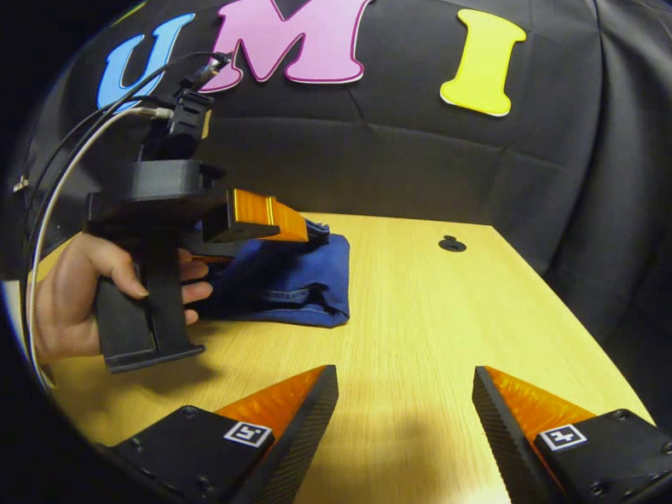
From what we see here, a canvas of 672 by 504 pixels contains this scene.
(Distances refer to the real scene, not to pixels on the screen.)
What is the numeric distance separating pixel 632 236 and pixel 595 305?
22.1 cm

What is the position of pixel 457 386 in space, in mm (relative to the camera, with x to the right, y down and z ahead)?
(106, 146, 208)

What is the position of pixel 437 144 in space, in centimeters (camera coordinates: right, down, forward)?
(19.3, -24.6, 47.7)

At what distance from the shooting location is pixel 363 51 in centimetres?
37.5

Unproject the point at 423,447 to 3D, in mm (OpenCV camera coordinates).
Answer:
(56, 176, 155)

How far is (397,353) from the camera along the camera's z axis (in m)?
0.258

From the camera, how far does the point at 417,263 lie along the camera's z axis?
0.432m

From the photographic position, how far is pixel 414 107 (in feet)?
1.431

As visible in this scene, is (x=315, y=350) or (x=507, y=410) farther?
(x=315, y=350)

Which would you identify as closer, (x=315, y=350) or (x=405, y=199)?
(x=315, y=350)

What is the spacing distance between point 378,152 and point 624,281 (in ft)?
2.175

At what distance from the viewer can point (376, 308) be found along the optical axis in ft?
1.087

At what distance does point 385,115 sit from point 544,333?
494 millimetres

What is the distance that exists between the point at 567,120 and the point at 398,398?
0.677 m

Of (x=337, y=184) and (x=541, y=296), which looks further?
(x=337, y=184)

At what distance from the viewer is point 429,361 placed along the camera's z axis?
9.58 inches

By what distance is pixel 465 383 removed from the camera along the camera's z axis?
21.0cm

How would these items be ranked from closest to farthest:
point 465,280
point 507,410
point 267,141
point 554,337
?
point 507,410
point 554,337
point 465,280
point 267,141

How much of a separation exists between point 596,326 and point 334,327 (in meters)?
0.659

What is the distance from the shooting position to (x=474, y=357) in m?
0.240

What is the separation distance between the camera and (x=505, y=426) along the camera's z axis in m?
0.066

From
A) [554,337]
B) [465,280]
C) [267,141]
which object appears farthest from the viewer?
[267,141]

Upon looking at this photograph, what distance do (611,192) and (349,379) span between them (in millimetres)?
681
